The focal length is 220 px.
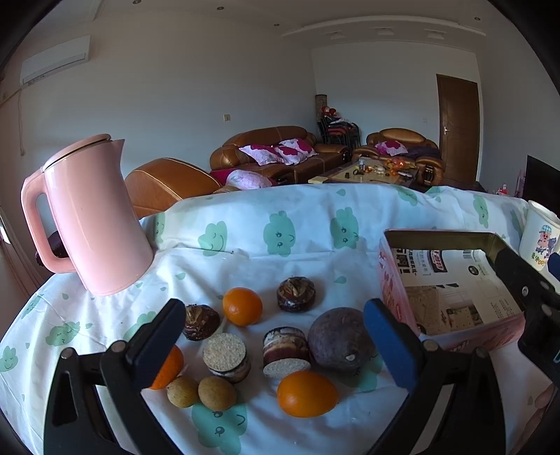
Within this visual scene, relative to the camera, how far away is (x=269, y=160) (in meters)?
2.243

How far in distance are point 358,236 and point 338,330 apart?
187mm

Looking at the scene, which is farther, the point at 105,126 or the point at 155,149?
the point at 155,149

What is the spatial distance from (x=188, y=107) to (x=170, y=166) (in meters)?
1.497

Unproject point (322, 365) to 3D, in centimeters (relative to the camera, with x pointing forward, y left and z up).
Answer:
(12.8, -3.4, -8.8)

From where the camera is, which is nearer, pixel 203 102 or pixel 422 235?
pixel 422 235

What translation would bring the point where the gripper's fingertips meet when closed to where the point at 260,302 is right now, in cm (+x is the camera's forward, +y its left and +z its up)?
(5.9, 1.2, -2.3)

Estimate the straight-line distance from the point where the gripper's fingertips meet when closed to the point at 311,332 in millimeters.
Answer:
41

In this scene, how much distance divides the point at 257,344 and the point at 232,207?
0.667 ft

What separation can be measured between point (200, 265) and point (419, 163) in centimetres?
338.9

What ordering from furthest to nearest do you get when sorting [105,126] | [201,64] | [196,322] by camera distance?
[201,64]
[105,126]
[196,322]

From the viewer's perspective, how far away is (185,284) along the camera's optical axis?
0.235 meters

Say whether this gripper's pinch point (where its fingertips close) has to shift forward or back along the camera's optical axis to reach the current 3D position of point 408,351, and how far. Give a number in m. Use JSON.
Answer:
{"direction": "back", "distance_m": 0.073}

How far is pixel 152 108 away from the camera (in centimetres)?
169.3

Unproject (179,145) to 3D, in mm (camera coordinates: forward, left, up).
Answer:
(2097, 1078, 1072)

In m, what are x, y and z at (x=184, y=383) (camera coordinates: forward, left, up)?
(0.120, 0.065, -0.105)

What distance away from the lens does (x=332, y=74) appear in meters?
3.395

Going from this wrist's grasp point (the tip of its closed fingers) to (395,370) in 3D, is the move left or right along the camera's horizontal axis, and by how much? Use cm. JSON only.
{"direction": "right", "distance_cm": 4.7}

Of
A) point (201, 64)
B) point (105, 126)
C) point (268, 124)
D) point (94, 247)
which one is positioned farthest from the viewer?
point (268, 124)

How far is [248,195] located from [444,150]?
446.4 centimetres

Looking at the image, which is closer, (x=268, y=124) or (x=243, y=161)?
(x=243, y=161)

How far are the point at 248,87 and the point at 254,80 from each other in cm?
21.8

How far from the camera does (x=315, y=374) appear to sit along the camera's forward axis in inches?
4.64

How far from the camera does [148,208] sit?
1.220 metres

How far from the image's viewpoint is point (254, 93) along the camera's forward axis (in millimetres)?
2682

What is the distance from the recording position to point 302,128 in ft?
11.269

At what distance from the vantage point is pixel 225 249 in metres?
0.301
